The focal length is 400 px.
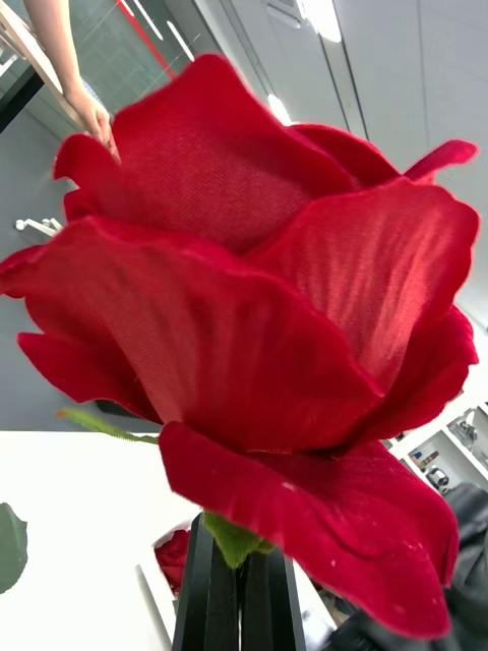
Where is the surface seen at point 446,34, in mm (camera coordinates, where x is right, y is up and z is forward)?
(1245, 1776, 2397)

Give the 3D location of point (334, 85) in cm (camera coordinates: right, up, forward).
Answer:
(87.9, 226.7, 372.9)

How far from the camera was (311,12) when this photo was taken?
10.574 feet

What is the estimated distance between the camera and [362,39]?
3.008m

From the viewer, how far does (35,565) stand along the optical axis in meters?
0.452

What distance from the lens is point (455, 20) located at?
7.524 ft

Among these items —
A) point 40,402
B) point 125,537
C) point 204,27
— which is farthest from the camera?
point 204,27

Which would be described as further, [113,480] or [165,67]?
[165,67]

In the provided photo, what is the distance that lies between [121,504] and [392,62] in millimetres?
3466

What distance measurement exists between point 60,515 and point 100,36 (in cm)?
514.7

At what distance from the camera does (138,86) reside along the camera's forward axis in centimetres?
491.6

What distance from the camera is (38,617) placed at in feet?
1.364

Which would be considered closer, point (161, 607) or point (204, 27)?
point (161, 607)

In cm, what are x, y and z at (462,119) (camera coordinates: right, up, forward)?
(154.5, 145.0, 276.8)

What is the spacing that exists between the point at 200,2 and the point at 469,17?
3604 mm

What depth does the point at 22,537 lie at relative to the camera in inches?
17.80

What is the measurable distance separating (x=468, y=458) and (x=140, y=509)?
216.20 inches

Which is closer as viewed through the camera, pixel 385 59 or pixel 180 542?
pixel 180 542

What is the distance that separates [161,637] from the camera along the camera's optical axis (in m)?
0.515

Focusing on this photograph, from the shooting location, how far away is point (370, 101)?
11.306 feet

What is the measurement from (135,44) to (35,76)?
166.49 inches

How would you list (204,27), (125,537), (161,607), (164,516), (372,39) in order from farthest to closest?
(204,27)
(372,39)
(164,516)
(125,537)
(161,607)

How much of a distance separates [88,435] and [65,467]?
93mm
